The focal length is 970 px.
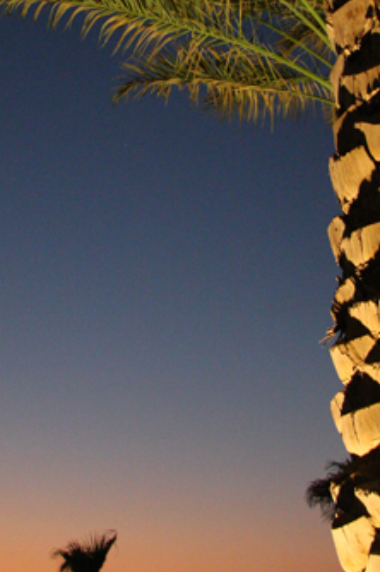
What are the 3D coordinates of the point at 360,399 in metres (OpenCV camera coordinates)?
(0.60, 0.39, 3.58)

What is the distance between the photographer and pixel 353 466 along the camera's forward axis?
3601 millimetres

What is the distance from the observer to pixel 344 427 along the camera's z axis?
3630mm

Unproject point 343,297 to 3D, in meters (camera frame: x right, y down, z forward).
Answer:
(0.58, 0.03, 3.79)

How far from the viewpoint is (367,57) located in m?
3.80

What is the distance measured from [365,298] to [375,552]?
848 millimetres

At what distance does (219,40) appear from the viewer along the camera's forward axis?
916cm

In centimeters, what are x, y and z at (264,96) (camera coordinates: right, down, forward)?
(83, -211, 1073)

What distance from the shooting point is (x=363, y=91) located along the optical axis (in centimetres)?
377

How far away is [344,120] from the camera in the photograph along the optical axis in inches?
152

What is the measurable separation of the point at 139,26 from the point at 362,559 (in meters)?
6.62

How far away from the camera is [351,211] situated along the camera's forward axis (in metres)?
3.78

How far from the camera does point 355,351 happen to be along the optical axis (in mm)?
3624

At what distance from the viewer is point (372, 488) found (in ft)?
11.2
